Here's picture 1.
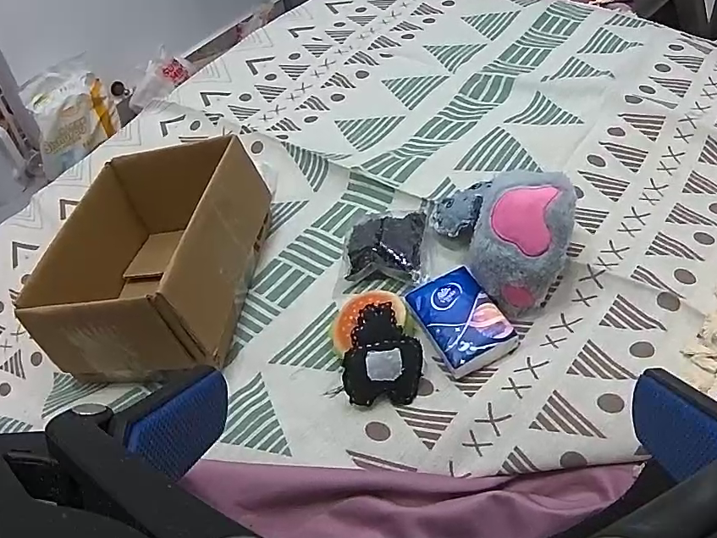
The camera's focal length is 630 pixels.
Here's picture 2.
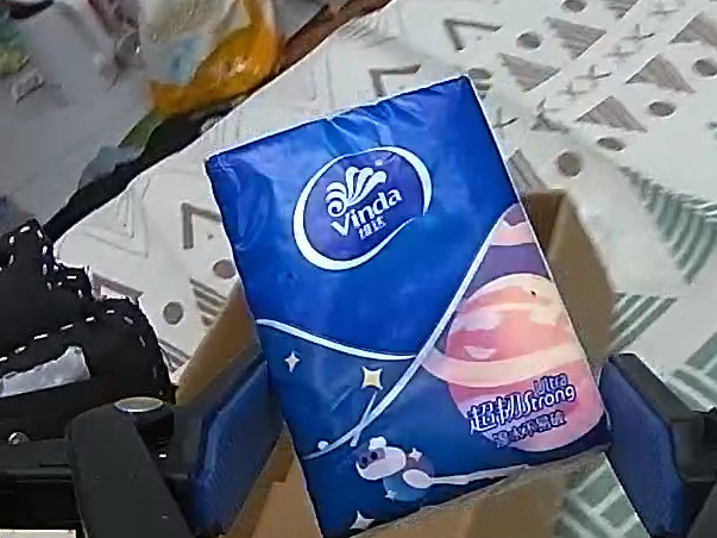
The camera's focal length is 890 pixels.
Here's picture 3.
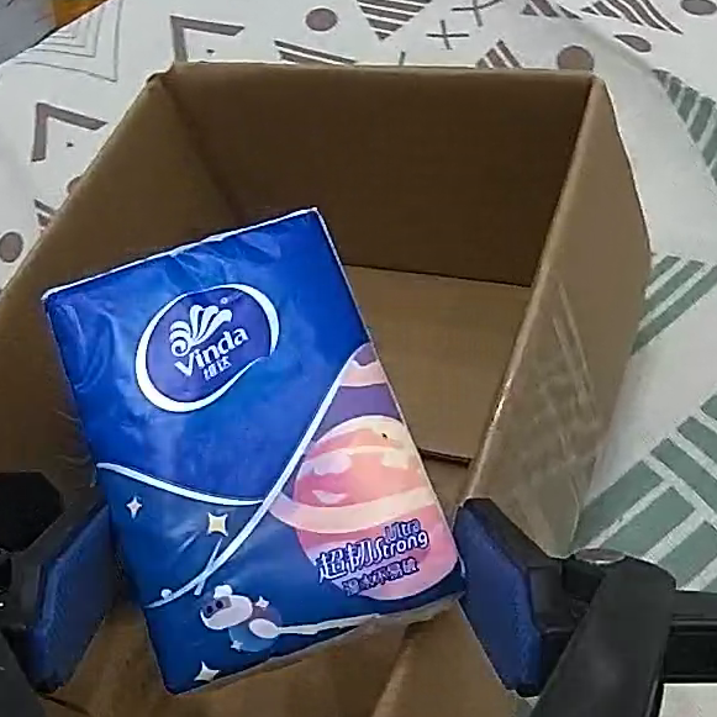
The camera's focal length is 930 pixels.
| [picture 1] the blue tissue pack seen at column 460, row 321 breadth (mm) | 52 |
